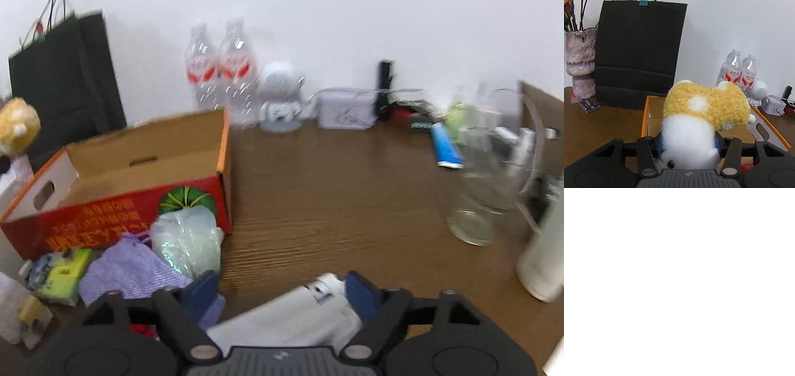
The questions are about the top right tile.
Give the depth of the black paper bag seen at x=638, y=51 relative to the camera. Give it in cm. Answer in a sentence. That's 35.9 cm.
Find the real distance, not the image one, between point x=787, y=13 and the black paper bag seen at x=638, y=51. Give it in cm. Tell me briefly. Looks like 62.7 cm.
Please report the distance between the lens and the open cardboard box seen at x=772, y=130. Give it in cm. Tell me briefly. Somewhere near 30.2 cm.
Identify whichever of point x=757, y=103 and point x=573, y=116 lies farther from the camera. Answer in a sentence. I'd go with point x=757, y=103.
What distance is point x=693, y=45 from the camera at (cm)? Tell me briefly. About 46.8 cm from the camera.
